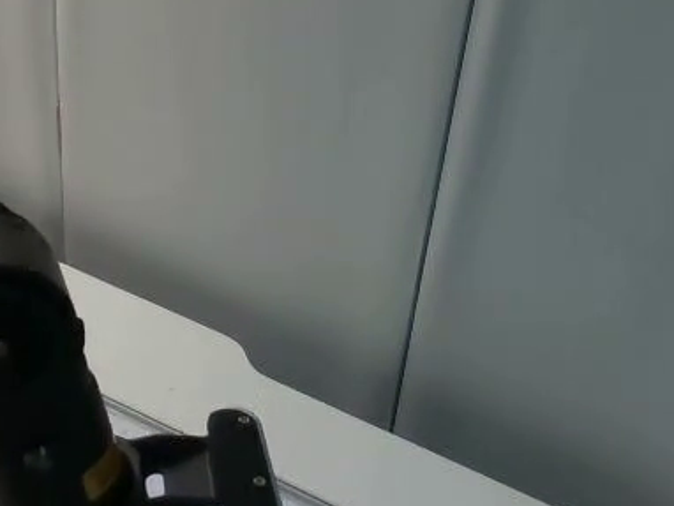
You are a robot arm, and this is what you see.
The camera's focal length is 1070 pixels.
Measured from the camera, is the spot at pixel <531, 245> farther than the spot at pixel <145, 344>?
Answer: no
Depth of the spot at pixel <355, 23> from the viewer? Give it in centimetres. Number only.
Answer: 79.6
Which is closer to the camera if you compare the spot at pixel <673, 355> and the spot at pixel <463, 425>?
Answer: spot at pixel <673, 355>
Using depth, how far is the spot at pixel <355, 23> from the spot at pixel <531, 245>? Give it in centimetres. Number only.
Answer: 20.6
